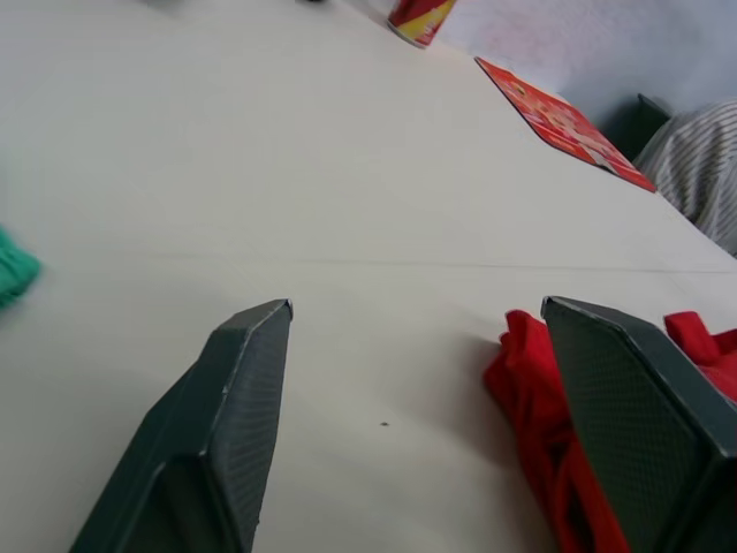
Which of the spot at pixel (464, 44) and the spot at pixel (675, 55) is at the front, depth-wise? Format: JSON
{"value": "spot at pixel (464, 44)"}
What's the distance from my viewpoint to the spot at pixel (685, 99)? [cm] Format: JSON
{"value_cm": 79.2}
Please give distance of the spot at pixel (464, 44) from the spot at pixel (213, 406). [cm] Format: JSON
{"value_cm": 62.3}
Depth of the spot at pixel (504, 438) from the viewer? [cm] Format: JSON
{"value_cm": 16.6}
Estimate the true distance between the spot at pixel (685, 99) and the spot at pixel (637, 143). [cm] Format: JSON
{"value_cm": 10.3}
